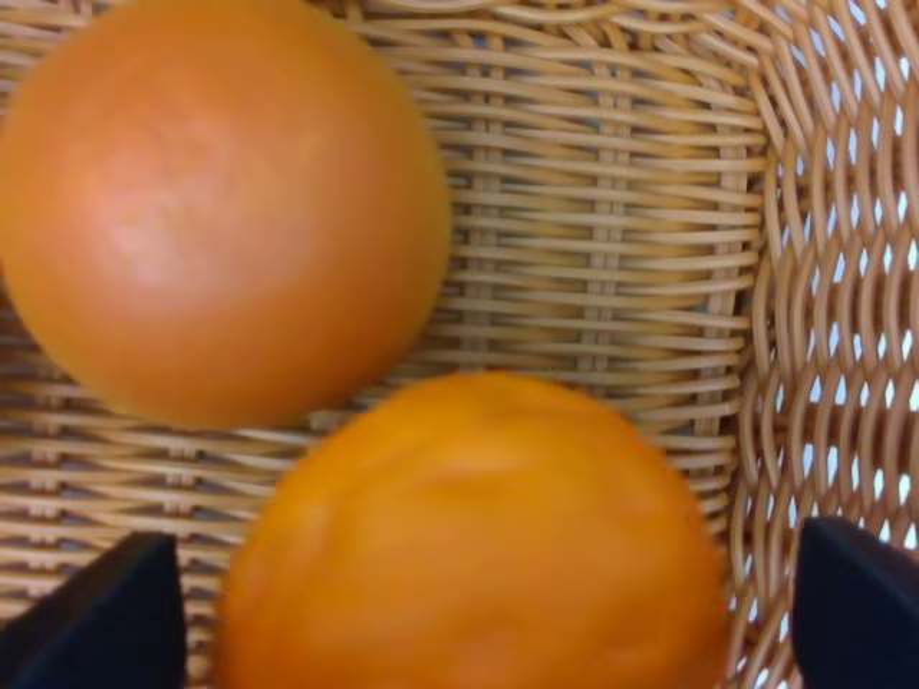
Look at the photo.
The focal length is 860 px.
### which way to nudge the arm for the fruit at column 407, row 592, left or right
left

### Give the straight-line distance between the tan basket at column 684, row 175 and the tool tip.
approx. 94 mm

